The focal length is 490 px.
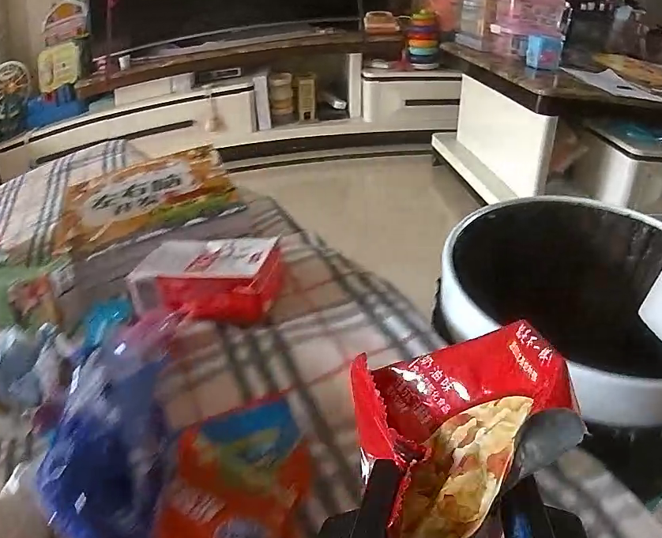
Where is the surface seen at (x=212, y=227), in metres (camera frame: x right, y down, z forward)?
(-0.086, -0.031, 0.344)

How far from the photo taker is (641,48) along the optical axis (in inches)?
54.31

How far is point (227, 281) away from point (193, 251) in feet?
0.148

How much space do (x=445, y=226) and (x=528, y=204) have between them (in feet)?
3.460

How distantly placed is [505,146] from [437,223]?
0.299 metres

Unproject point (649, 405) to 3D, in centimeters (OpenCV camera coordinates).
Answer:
(14.5, 6.0, 18.1)

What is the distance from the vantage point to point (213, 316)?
274mm

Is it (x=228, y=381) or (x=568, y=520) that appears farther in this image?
(x=228, y=381)

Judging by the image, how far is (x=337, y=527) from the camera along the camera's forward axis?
0.283ft

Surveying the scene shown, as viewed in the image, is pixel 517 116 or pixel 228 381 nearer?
pixel 228 381

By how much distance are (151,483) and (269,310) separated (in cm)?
14.7

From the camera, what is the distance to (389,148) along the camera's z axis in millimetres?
1854

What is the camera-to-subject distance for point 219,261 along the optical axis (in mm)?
275

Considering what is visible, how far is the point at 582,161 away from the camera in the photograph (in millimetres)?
1267

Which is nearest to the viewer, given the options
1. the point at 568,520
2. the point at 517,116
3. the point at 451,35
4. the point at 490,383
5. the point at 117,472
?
the point at 568,520

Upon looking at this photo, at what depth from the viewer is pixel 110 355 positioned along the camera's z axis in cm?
17.6

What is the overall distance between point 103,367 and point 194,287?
104 millimetres

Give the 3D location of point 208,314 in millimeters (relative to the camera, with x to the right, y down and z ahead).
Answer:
(-71, 24, 274)

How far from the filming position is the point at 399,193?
1.568 m

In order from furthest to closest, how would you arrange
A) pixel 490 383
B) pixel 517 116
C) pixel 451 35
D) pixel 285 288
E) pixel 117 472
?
pixel 451 35 > pixel 517 116 > pixel 285 288 > pixel 117 472 > pixel 490 383

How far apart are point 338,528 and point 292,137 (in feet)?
5.900

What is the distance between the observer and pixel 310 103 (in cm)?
183.3

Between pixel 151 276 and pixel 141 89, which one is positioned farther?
pixel 141 89
